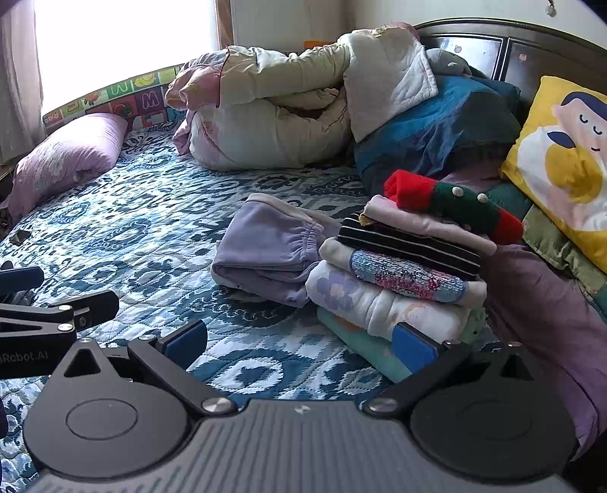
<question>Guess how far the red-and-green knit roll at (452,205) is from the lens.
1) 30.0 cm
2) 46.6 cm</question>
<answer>1)</answer>
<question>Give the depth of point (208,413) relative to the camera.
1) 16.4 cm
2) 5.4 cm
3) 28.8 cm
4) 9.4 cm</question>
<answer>2)</answer>
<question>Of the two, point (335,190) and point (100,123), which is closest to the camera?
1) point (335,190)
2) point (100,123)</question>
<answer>1)</answer>
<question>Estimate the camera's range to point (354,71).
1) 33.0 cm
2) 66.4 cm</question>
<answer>2)</answer>
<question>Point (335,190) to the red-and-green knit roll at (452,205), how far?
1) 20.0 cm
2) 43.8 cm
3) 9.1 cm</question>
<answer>2)</answer>
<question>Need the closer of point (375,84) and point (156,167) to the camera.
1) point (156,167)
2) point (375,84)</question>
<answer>2)</answer>
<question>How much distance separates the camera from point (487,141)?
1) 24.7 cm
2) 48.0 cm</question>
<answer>2)</answer>
